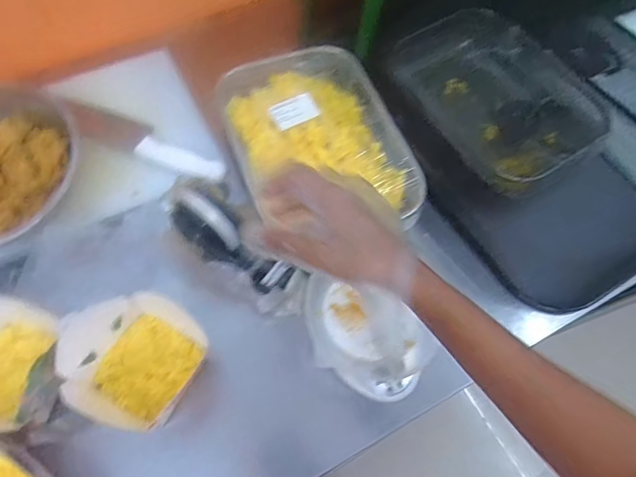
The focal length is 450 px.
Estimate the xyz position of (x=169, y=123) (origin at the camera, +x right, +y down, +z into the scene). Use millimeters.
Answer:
(-213, -165, 636)

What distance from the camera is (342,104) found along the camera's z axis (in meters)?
0.64

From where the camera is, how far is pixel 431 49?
0.71 metres

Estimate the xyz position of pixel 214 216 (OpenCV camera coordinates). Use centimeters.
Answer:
(-11.2, -2.3, 47.9)

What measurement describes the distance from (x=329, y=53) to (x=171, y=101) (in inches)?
9.55

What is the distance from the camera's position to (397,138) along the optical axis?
25.37 inches

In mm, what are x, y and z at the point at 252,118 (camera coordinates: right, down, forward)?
(-91, -164, 617)

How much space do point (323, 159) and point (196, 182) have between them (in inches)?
6.54

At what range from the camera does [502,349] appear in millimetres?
318

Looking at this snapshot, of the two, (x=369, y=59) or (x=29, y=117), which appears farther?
(x=369, y=59)

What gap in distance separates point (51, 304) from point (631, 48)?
0.83 metres

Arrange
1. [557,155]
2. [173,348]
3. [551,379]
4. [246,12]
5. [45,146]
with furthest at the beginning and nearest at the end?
[246,12] → [557,155] → [45,146] → [173,348] → [551,379]

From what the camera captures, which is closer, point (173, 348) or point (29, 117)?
point (173, 348)

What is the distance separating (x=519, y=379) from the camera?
0.32 m

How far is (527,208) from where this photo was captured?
0.71 meters

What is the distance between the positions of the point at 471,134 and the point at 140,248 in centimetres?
51.4

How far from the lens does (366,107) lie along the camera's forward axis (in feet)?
2.15

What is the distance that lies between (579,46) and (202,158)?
1.968 feet

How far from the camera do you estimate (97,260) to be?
0.55 m

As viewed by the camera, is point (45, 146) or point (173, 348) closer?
point (173, 348)

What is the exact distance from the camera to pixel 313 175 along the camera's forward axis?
1.113 ft

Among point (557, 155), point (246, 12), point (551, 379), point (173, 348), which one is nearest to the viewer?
point (551, 379)

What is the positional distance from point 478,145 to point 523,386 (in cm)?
46.5
